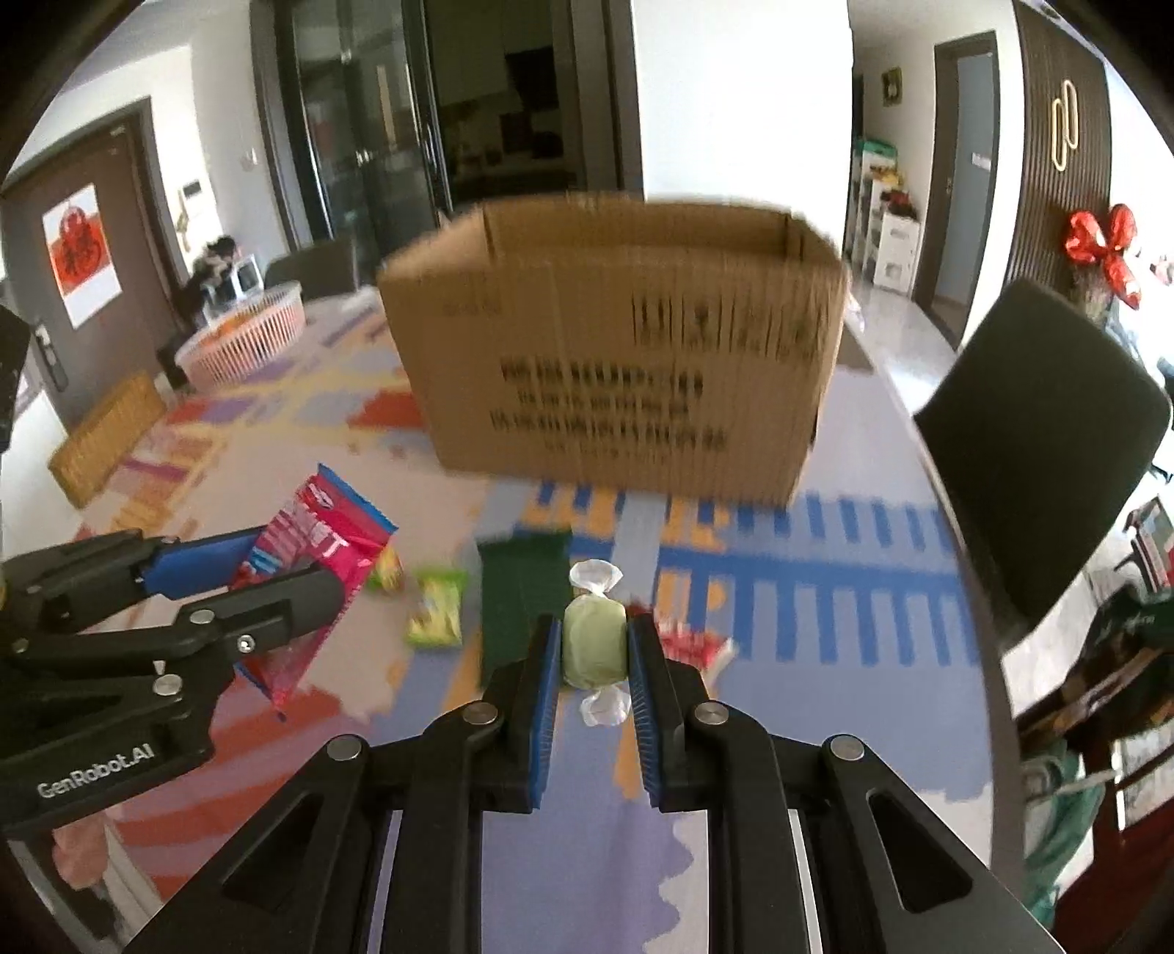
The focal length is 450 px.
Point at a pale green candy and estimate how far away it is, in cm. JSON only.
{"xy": [593, 621], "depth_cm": 12.1}
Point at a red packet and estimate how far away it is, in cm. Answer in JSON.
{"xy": [328, 525], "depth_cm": 12.1}
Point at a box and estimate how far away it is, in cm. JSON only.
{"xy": [585, 339], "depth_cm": 20.0}
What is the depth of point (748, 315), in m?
0.170
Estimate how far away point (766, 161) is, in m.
0.924
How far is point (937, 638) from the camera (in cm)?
18.6
